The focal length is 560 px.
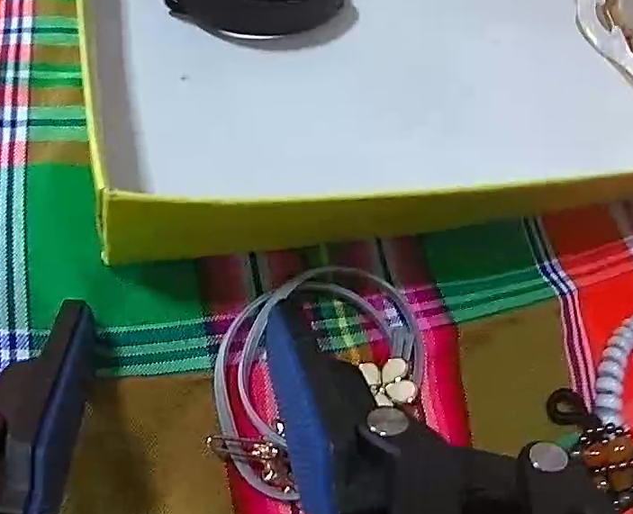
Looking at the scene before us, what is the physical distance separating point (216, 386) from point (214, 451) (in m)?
0.015

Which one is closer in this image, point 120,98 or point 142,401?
point 142,401

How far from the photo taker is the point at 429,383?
14.3 cm

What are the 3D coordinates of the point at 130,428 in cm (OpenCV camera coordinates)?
(-3.9, 3.9, 11.4)

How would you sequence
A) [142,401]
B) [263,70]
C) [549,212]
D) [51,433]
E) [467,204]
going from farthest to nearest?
[549,212] > [263,70] > [467,204] > [142,401] > [51,433]

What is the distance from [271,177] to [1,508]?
0.107 metres

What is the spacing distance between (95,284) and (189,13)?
91 mm

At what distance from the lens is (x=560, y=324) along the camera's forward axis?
165 millimetres

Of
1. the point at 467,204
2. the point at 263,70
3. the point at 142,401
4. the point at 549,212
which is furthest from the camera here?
the point at 549,212

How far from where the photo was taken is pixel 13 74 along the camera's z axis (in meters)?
0.134

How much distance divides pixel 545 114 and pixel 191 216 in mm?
154

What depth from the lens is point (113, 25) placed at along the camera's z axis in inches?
5.94

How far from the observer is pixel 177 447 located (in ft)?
0.380

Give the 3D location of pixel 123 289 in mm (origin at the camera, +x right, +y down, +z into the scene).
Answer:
(-45, 8, 125)

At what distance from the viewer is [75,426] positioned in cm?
8.9

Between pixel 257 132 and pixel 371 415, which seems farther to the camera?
pixel 257 132

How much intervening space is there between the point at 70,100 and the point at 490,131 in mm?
138

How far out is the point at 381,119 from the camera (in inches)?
6.65

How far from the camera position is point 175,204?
10.3 cm

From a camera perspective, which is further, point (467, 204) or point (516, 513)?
point (467, 204)

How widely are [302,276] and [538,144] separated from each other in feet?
0.358

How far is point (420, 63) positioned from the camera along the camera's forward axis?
186 millimetres

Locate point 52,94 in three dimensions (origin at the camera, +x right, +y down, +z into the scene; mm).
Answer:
(-73, -45, 138)
